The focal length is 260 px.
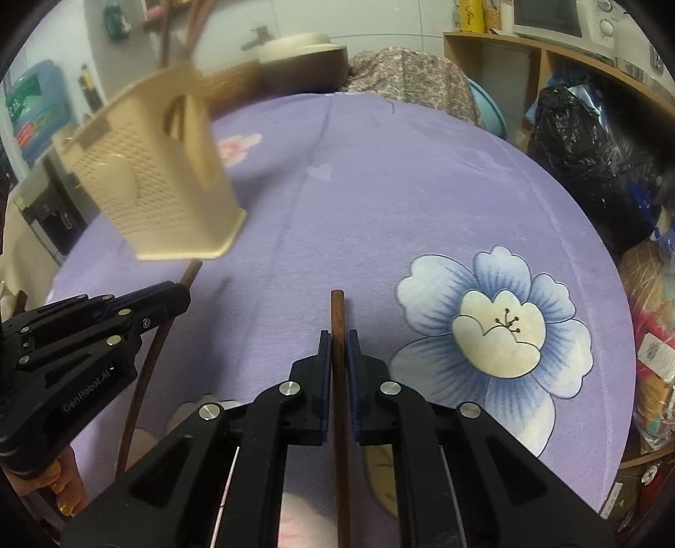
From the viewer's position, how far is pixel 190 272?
14.5 cm

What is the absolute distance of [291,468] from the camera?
0.329 feet

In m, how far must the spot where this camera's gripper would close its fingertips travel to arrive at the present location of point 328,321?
0.024

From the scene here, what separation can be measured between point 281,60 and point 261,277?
606 millimetres

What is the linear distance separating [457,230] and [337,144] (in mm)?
193

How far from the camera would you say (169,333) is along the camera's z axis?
15.9 centimetres

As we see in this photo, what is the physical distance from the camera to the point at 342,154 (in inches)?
10.86

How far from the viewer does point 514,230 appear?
17.0 cm

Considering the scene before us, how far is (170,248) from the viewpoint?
20.2 centimetres

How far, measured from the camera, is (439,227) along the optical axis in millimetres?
183

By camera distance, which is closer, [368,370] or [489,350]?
[368,370]

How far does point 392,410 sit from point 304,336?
0.285ft

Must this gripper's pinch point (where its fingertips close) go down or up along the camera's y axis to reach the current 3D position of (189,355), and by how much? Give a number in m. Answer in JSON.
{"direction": "down", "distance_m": 0.019}

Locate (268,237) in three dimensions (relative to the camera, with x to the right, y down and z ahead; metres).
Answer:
(-0.056, -0.028, 0.204)

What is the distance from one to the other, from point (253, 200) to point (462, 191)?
0.200m

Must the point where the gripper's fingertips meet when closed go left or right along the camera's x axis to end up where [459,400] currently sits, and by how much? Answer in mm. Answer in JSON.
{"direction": "right", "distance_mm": 61}

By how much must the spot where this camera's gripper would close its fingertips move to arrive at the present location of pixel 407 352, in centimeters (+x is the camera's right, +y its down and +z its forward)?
(3.7, 0.6, 0.3)

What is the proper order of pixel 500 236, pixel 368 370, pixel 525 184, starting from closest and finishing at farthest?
pixel 368 370 < pixel 500 236 < pixel 525 184

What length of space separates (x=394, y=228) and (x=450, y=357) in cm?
10.4

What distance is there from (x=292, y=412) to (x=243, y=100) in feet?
2.794

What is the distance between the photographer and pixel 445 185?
0.705 feet

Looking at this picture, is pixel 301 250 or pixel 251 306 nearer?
pixel 251 306

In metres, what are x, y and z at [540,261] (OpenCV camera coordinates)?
(0.151, -0.008, 0.150)

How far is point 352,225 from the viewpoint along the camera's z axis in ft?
0.651

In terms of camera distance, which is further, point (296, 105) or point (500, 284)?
point (296, 105)

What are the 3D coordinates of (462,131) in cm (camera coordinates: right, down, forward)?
(17.2, -19.5, 28.8)

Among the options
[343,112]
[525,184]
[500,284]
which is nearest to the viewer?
[500,284]
